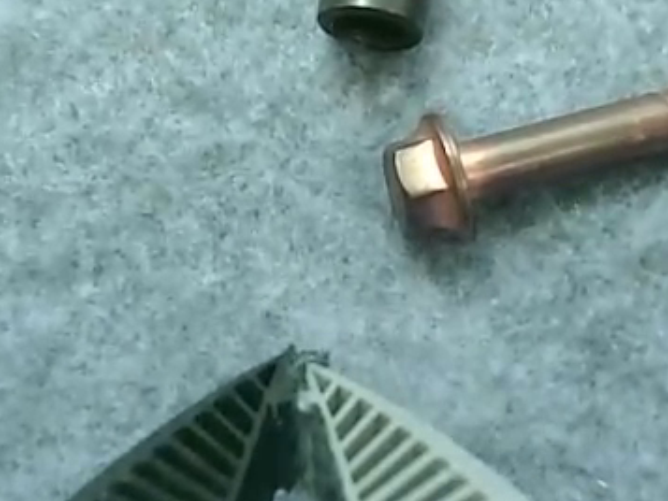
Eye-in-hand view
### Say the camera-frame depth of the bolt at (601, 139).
Roughly 13.2 cm

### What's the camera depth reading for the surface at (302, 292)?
Roughly 14.1 cm

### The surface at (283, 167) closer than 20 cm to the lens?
Yes

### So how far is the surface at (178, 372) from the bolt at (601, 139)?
Roughly 7.8 cm

